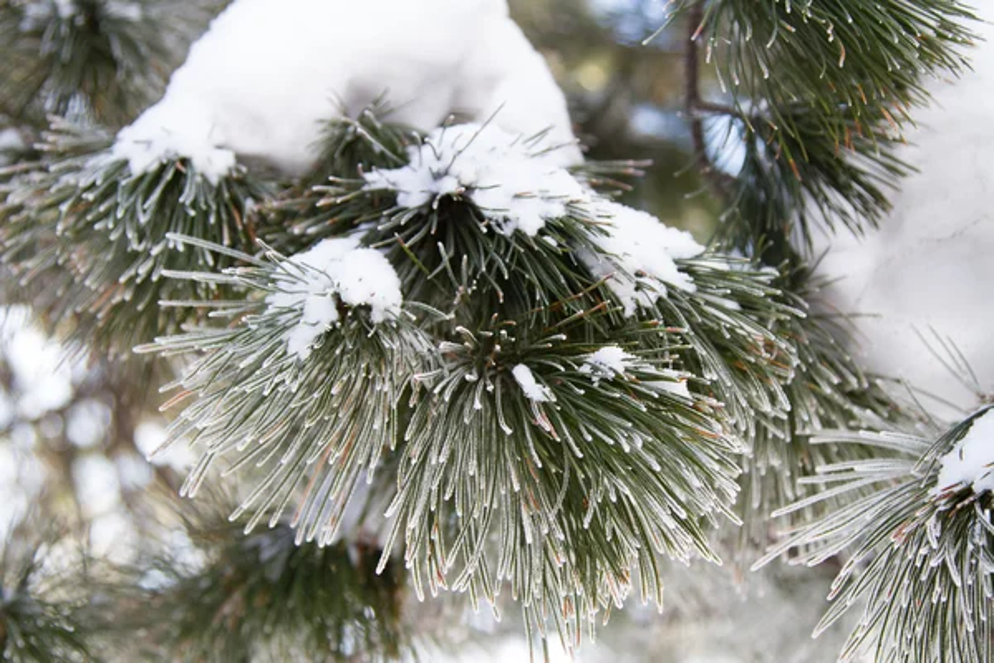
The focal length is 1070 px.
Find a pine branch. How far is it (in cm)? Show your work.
Pixel: (491, 377)
Edge pixels: (148, 347), (779, 411)
Apparent size = sqrt((779 - 148)^2 + (411 - 347)^2) = 634 px
Real size ≈ 27.1 cm
Depth = focal length * real size / apparent size = 1070 * 27.1 / 634 = 45.7 cm
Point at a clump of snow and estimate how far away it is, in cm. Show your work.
Pixel: (486, 176)
Edge pixels: (366, 174), (588, 191)
Apparent size = sqrt((588 - 366)^2 + (191 - 174)^2) = 223 px
Real size ≈ 10.3 cm
Depth = focal length * real size / apparent size = 1070 * 10.3 / 223 = 49.4 cm
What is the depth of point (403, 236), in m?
0.502
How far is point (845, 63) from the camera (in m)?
0.505
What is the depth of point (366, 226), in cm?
50.9
